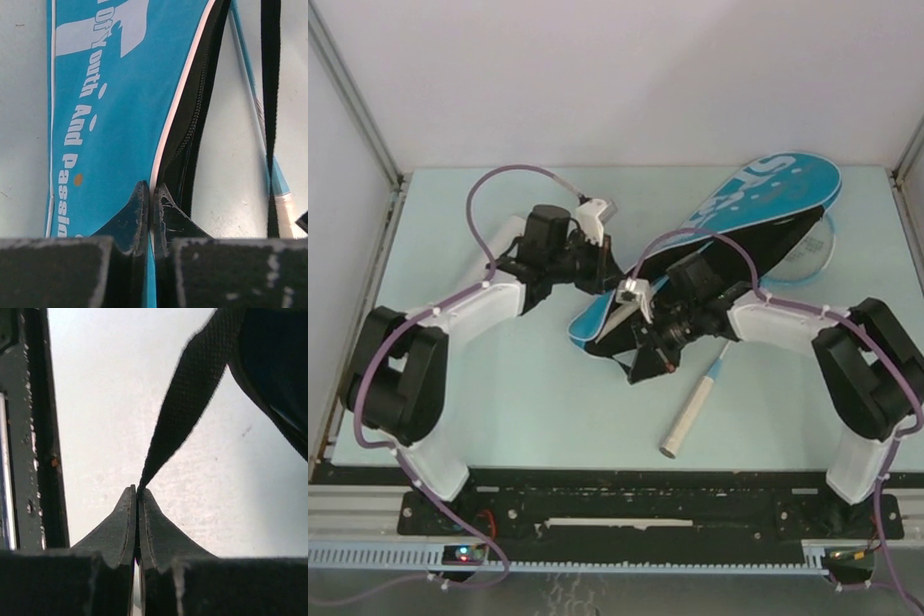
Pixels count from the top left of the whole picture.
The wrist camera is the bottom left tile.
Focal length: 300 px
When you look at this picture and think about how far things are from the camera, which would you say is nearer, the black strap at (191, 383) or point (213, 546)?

black strap at (191, 383)

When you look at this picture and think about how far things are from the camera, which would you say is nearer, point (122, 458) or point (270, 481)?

point (270, 481)

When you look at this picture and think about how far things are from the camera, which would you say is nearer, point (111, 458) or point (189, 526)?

point (189, 526)

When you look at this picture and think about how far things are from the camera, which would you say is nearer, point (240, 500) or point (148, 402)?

point (240, 500)

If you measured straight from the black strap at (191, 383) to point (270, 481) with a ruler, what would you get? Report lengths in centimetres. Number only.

9.3

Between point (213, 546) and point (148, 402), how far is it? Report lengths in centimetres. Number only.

11.3

